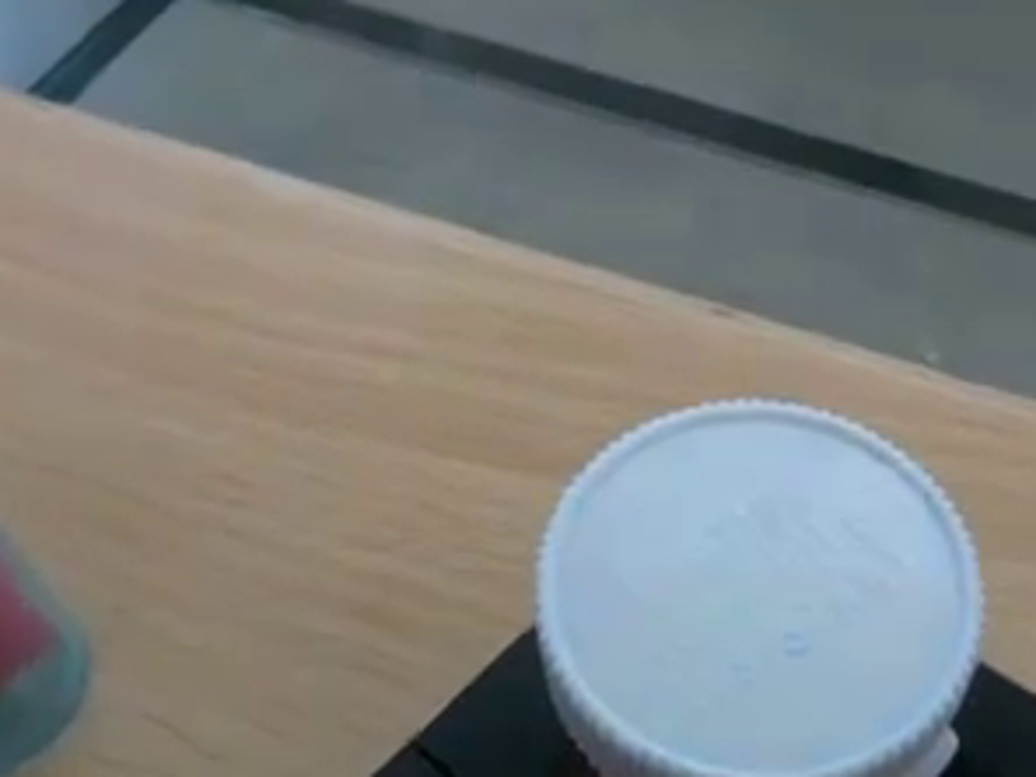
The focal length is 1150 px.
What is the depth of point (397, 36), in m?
1.703
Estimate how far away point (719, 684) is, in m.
0.063
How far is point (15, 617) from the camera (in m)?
0.110
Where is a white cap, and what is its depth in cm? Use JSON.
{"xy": [757, 568], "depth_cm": 6.7}
